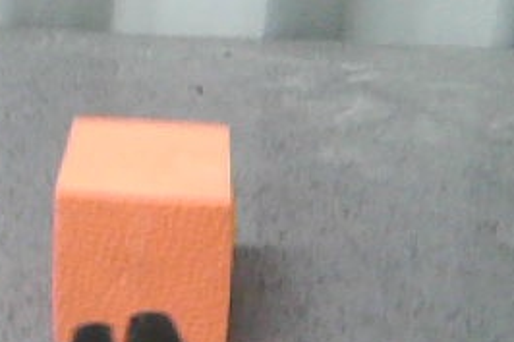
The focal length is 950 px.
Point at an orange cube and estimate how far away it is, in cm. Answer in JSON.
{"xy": [145, 186], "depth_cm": 30.9}
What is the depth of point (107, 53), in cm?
63.0
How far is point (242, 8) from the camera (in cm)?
66.9
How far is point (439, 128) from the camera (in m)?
0.522
